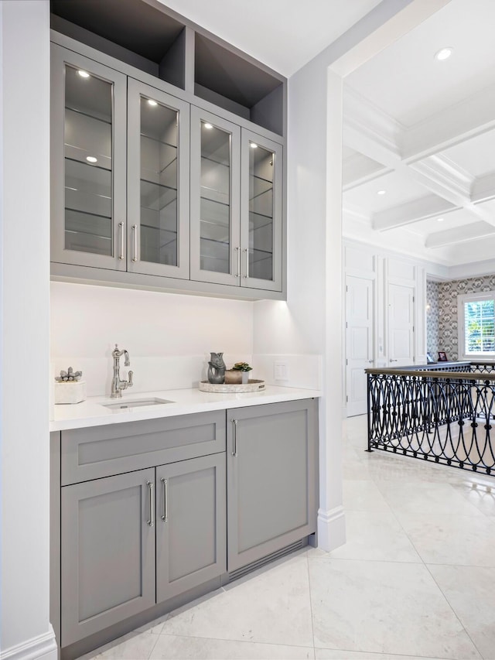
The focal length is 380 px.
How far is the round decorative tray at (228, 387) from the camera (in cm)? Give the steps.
Edges: (199, 389), (265, 385)
Real size ≈ 36.6 cm
Size in the image = √((265 − 199)² + (389 − 385)²) = 66 px
Depth = focal length × real size ÷ size in the image = 380 × 36.6 ÷ 66 = 210.7 cm
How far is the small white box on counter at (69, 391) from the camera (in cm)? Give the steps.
Edges: (53, 393), (85, 393)
Real size ≈ 14.0 cm
Size in the image = 85 − 53 = 32 px
Depth = focal length × real size ÷ size in the image = 380 × 14.0 ÷ 32 = 166.2 cm
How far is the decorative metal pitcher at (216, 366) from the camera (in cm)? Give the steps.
Edges: (217, 352), (216, 384)
Real size ≈ 18.3 cm
Size in the image = √((217 − 216)² + (384 − 352)²) = 32 px
Depth = focal length × real size ÷ size in the image = 380 × 18.3 ÷ 32 = 217.3 cm
